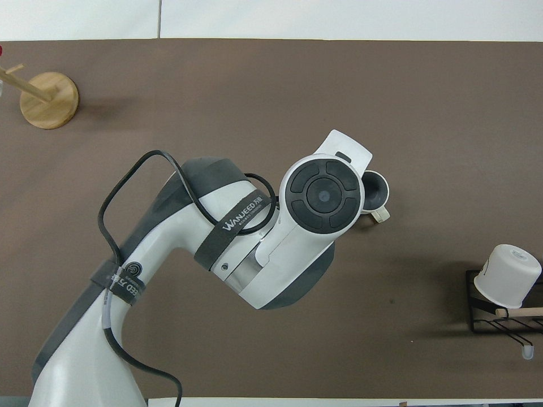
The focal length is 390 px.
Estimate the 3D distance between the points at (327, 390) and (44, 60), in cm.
98.3
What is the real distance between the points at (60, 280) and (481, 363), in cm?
92.0
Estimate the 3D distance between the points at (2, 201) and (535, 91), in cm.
121.6
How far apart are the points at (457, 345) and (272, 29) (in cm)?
81.7
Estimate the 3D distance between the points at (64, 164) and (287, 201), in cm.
76.9
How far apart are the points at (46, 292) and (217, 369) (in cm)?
41.0
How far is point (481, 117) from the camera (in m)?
0.878
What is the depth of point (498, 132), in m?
0.876
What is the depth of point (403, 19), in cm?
91.1
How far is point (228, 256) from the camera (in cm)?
37.2
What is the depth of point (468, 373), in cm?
81.6
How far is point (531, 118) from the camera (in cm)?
87.7
